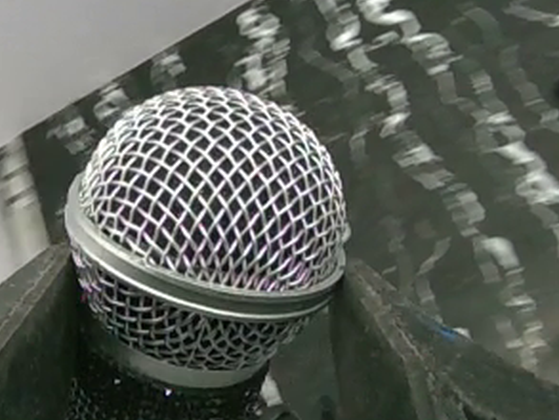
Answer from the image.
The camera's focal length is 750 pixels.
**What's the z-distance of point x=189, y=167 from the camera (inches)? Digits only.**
4.9

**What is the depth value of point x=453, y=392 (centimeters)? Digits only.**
8.2

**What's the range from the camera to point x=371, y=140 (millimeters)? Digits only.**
626

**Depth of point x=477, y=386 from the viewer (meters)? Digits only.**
0.085

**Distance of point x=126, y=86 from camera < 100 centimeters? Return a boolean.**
true

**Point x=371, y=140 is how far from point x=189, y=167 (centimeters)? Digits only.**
51.4

